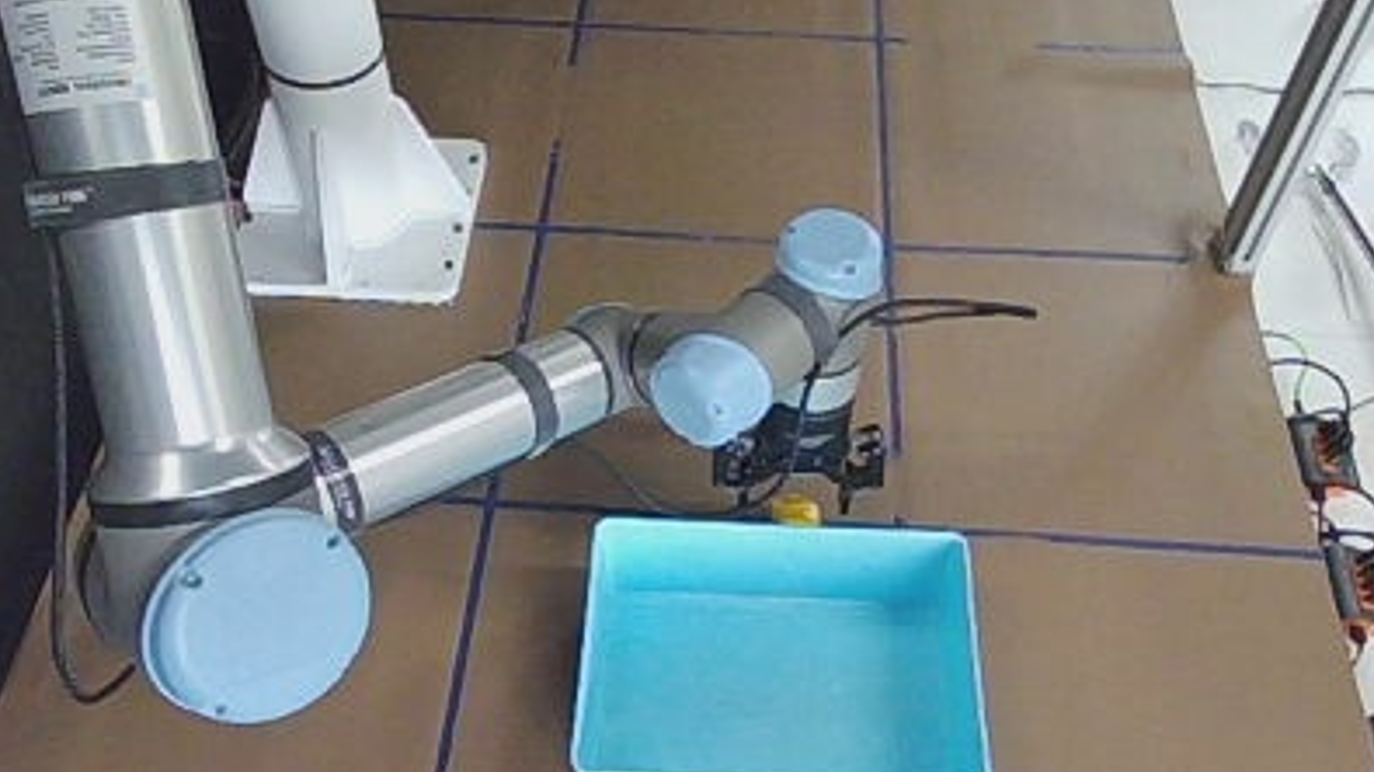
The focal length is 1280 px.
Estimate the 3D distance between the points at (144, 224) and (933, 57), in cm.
132.5
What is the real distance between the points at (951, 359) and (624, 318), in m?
0.52
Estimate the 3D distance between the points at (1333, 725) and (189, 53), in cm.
103.2
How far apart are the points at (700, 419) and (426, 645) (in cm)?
40.3
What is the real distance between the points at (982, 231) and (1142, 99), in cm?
34.9
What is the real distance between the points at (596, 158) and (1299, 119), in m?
0.77
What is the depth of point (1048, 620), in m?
1.18
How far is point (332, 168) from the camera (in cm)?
134.7
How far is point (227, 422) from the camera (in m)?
0.65
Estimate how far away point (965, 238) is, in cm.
147.3
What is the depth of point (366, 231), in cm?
143.3
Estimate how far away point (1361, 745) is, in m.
1.11
